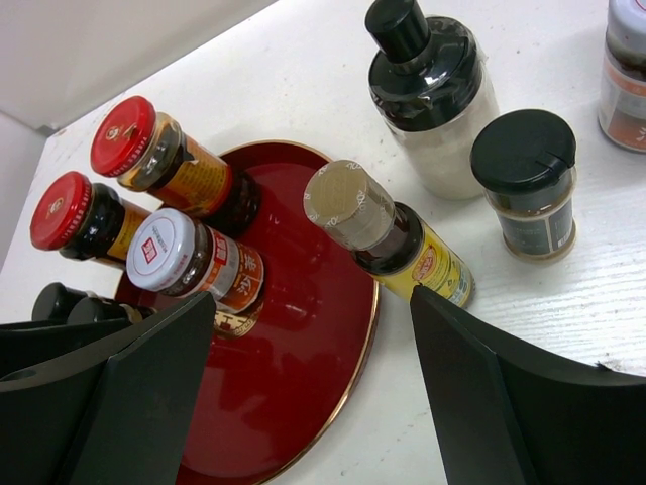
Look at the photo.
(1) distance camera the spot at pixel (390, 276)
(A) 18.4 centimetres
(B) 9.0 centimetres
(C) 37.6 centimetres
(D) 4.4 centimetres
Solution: A
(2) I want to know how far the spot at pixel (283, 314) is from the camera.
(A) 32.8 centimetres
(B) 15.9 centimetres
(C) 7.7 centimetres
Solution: A
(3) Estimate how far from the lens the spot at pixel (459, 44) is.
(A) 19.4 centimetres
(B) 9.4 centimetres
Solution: A
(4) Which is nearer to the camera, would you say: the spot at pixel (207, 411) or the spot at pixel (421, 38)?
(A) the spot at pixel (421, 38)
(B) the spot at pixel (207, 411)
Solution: A
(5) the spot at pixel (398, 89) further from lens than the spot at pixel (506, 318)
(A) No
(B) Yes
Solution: A
